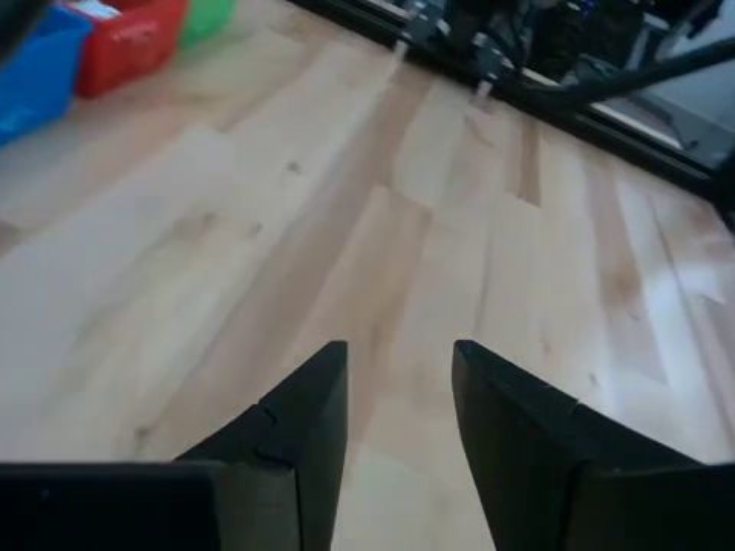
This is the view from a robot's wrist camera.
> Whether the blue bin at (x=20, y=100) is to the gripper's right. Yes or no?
no
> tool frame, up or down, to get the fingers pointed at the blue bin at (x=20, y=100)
up
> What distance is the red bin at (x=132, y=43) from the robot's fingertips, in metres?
0.310 metres
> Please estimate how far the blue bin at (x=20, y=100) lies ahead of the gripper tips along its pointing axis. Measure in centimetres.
17.0 centimetres
